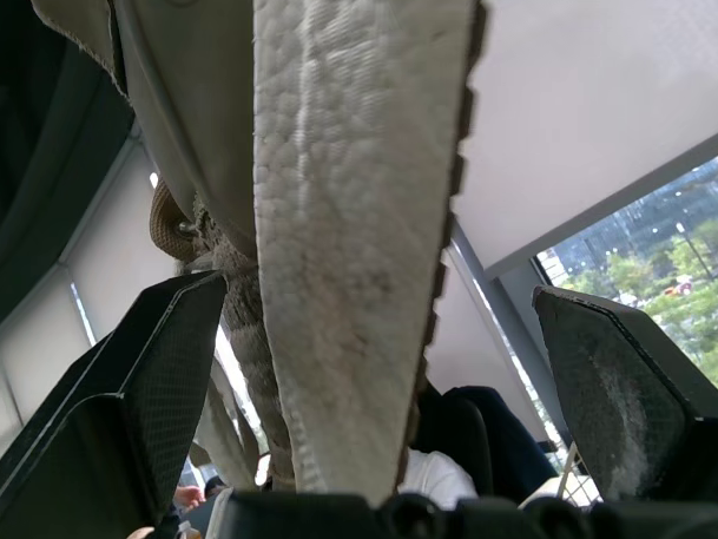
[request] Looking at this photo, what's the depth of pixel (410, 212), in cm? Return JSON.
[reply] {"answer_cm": 8}
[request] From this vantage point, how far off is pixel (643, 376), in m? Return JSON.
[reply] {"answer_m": 0.07}
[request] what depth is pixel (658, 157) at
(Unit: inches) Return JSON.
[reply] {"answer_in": 36}
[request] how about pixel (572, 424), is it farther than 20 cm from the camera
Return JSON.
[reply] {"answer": false}
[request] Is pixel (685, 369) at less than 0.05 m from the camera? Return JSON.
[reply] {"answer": false}
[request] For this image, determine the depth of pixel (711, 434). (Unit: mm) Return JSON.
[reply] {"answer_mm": 61}
